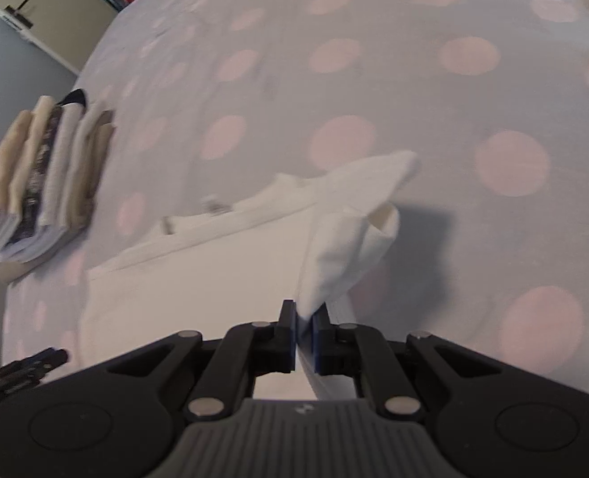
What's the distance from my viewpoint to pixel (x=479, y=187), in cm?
25.6 cm
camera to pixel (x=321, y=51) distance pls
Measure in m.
0.400 m
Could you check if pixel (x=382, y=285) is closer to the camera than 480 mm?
Yes
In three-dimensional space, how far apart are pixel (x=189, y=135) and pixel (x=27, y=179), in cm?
31.7 cm
